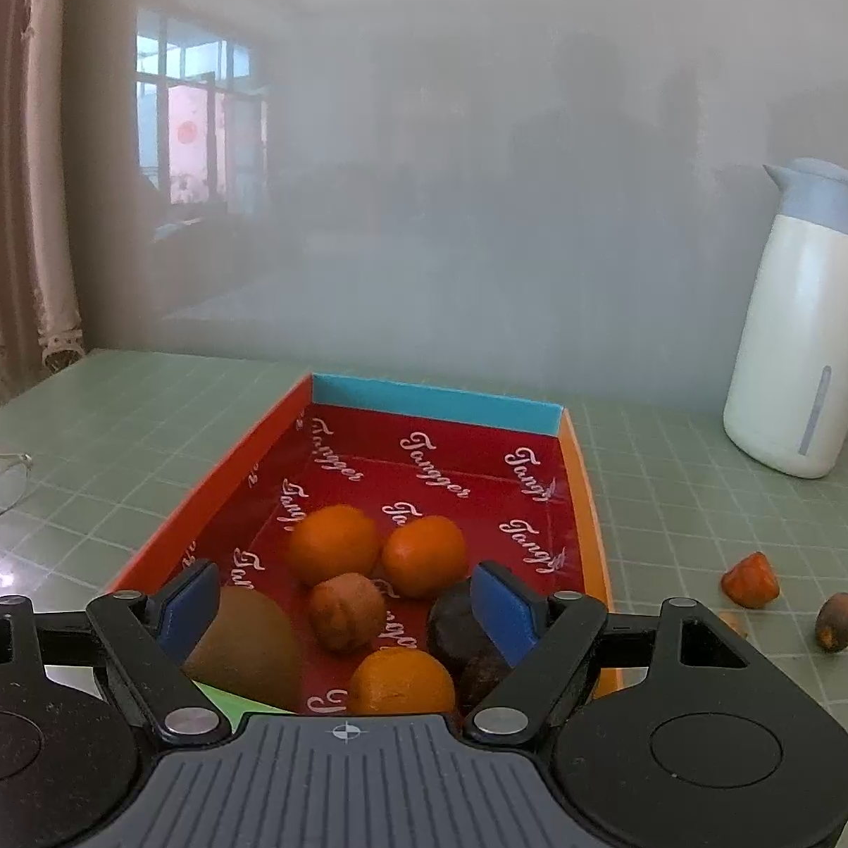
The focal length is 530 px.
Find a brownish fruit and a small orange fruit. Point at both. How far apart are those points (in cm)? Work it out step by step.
Brownish fruit: at (345, 606), depth: about 20.2 cm
Small orange fruit: at (423, 554), depth: about 22.6 cm
Offset in the image plane: about 3.7 cm
Depth offset = 22.6 - 20.2 = 2.4 cm
Straight-line distance = sqrt(offset in the image plane^2 + depth offset^2) = sqrt(3.7^2 + 2.4^2) = 4.4 cm
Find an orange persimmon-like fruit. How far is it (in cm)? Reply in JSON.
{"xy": [748, 583], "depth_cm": 22.1}
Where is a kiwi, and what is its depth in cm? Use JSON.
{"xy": [247, 653], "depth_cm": 16.3}
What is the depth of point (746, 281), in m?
0.393
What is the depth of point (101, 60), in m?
0.470
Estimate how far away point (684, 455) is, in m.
0.373
